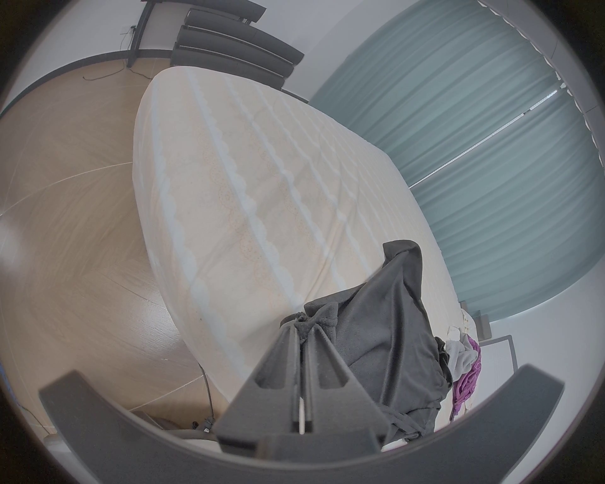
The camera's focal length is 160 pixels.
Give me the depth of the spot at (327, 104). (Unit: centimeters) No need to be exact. 162 cm
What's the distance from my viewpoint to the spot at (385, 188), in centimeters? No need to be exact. 54 cm
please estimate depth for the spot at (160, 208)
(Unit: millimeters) 126 mm
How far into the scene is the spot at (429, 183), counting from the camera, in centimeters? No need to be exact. 122 cm
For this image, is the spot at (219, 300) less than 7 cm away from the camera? no
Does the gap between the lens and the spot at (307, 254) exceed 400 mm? no
